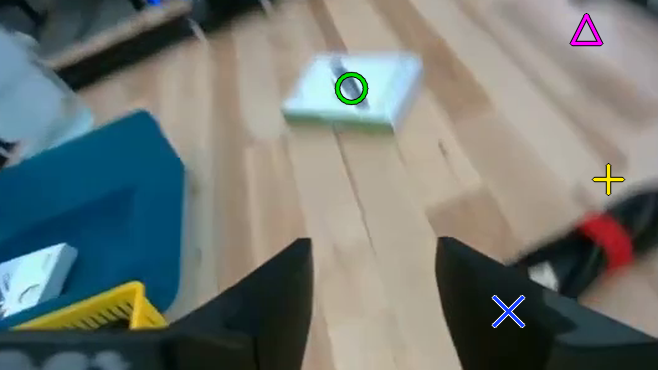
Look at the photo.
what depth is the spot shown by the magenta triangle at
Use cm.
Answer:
34.4 cm
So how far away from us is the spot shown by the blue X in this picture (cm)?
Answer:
6.7 cm
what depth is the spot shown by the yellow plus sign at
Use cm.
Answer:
25.3 cm
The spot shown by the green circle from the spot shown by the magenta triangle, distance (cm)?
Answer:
21.3 cm
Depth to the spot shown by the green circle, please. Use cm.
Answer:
37.6 cm
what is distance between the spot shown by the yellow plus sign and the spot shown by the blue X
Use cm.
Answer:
24.1 cm
